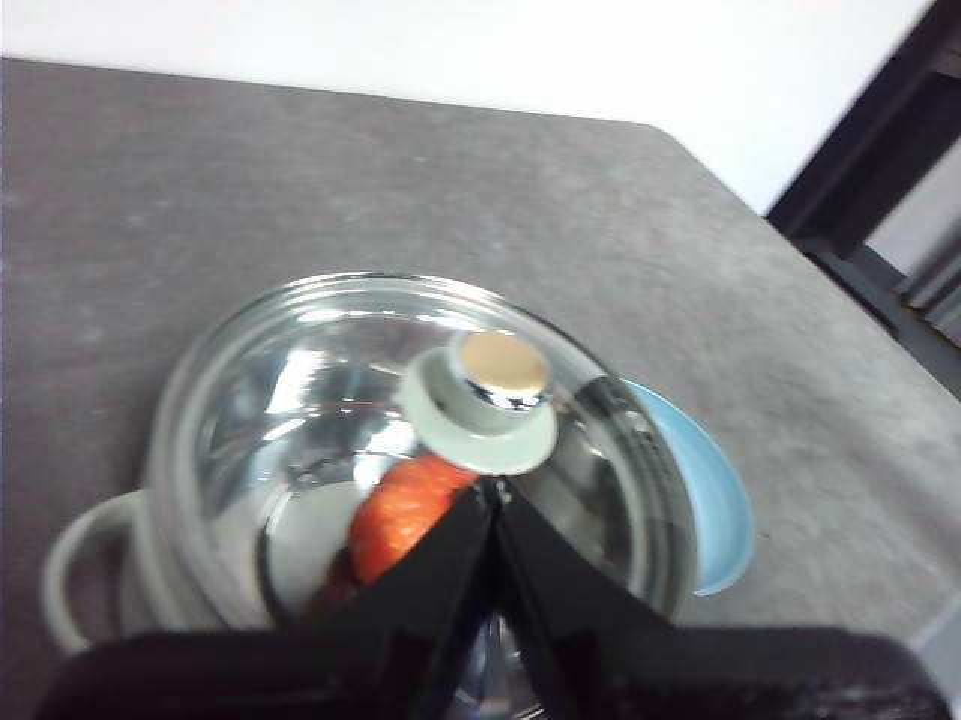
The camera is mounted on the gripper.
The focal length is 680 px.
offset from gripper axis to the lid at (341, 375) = Left 85 millimeters, down 72 millimeters.
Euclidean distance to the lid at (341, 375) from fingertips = 269 millimeters.
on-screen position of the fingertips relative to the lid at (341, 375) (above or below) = Below.
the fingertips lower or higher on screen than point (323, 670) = Higher.
